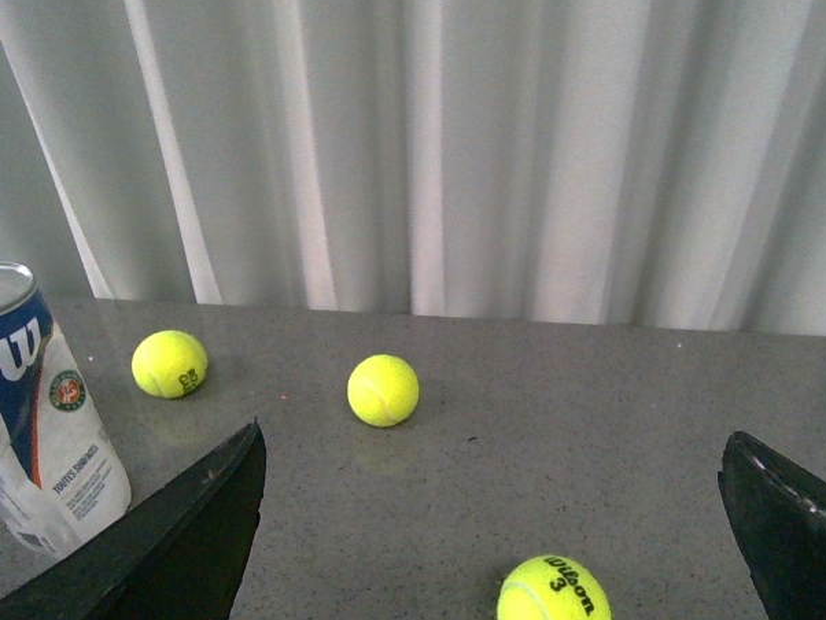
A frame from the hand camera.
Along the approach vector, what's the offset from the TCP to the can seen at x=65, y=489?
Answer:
181 millimeters
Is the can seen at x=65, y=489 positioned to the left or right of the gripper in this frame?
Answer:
left
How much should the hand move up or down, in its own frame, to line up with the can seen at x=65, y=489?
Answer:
down 209 millimeters
